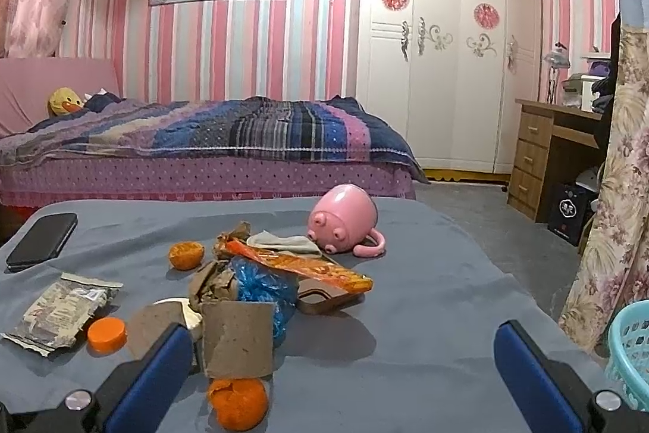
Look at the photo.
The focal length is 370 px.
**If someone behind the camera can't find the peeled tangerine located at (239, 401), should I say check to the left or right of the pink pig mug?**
left

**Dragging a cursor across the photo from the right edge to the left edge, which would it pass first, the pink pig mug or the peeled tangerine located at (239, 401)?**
the pink pig mug

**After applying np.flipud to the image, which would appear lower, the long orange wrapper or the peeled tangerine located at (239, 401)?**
the long orange wrapper

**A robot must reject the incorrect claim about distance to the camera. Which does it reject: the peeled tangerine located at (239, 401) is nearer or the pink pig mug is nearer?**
the pink pig mug is nearer

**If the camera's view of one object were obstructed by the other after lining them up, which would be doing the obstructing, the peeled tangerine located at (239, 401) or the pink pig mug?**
the peeled tangerine

